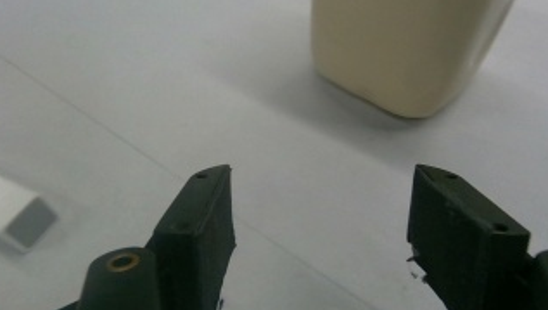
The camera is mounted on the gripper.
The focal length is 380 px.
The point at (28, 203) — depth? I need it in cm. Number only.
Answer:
14.9
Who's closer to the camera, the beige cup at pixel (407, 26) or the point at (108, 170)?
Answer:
beige cup at pixel (407, 26)
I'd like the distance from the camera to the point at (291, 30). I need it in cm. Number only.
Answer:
25.3
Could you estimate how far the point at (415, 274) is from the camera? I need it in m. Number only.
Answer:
0.144
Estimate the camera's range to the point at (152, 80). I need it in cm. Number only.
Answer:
22.5
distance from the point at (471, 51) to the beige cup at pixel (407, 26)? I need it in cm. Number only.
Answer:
3.2
